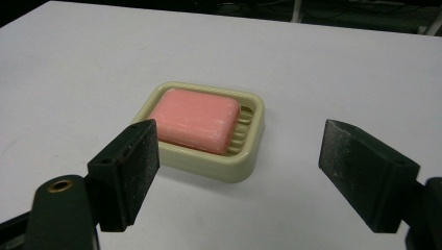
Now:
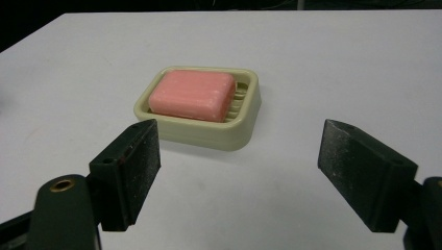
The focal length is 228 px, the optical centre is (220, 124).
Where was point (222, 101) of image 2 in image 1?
[227, 132]
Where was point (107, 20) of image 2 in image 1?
[98, 14]
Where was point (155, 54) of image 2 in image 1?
[151, 61]
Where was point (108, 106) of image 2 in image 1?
[99, 119]
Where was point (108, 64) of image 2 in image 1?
[99, 67]
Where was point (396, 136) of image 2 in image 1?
hidden
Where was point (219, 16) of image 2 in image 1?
[220, 21]
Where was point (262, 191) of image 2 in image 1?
[266, 232]
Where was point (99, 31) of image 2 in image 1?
[89, 27]
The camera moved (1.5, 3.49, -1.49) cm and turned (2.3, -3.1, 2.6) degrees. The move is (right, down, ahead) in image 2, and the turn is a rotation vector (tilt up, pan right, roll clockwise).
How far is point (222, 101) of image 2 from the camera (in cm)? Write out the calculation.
Match in image 1: (227, 132)
Lens distortion: small
With the camera's turn undone = (227, 132) rotated by (-2.3, 3.1, -2.6) degrees = (240, 141)
Disparity in y = 141 - 101 = 40 px
Pixels from centre = 141 - 124 = 17 px
Depth = (focal length × move down - pixels from centre × move ahead) / disparity = (228 × 3.49 - 17 × (-1.49)) / 40 = (795.72 - (-25.33)) / 40 = 821.05 / 40 = 20.5 cm
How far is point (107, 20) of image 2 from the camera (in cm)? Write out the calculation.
Match in image 1: (98, 14)
Lens distortion: small
With the camera's turn undone = (98, 14) rotated by (-2.3, 3.1, -2.6) degrees = (111, 33)
Disparity in y = 33 - 20 = 13 px
Pixels from centre = 33 - 124 = -91 px
Depth = (focal length × move down - pixels from centre × move ahead) / disparity = (228 × 3.49 - (-91) × (-1.49)) / 13 = (795.72 - 135.59) / 13 = 660.13 / 13 = 50.8 cm
